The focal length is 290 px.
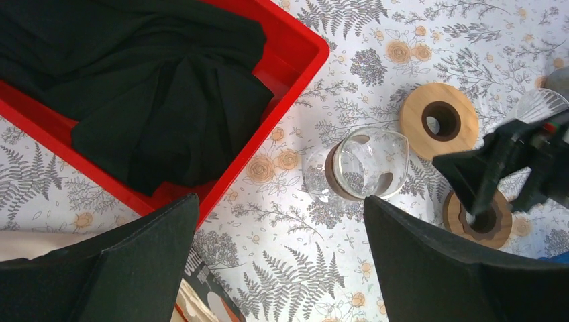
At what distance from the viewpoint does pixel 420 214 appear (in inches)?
16.44

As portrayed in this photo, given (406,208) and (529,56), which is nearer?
(406,208)

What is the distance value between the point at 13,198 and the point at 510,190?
0.69 meters

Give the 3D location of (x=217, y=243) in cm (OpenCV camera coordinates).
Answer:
(-9.0, 10.4, 37.7)

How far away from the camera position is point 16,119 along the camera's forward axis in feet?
0.98

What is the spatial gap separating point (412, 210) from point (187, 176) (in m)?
0.31

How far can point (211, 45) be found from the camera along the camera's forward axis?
0.38 metres

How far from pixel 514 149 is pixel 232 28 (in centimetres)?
33.6

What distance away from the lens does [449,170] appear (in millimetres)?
303

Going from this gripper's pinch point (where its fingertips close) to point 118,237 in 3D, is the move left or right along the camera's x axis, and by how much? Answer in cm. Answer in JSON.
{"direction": "left", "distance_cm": 4.9}

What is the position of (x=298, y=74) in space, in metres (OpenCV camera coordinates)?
(0.018, -0.130, 0.419)

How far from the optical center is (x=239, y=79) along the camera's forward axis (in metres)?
0.35

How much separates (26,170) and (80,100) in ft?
0.40

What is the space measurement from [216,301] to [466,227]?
33.9 cm

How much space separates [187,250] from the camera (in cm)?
13.5

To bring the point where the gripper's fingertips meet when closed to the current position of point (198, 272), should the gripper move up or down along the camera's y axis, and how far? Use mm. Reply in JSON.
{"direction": "down", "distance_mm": 96}

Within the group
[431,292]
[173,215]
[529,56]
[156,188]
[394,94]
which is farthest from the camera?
[529,56]

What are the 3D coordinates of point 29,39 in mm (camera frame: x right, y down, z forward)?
(-290, -141, 323)

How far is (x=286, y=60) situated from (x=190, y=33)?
0.437ft

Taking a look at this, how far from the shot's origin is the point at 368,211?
145 mm

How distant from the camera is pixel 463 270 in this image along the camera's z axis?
0.07 meters

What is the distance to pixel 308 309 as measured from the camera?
37.8cm

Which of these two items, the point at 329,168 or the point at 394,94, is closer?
the point at 329,168

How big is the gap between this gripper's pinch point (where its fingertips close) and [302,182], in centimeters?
25.6

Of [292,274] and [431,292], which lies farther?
[292,274]

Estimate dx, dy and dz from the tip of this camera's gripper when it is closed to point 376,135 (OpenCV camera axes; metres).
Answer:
(0.094, -0.048, 0.145)

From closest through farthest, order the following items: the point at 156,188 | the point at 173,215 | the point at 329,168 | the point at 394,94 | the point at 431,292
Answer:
the point at 431,292
the point at 173,215
the point at 329,168
the point at 156,188
the point at 394,94
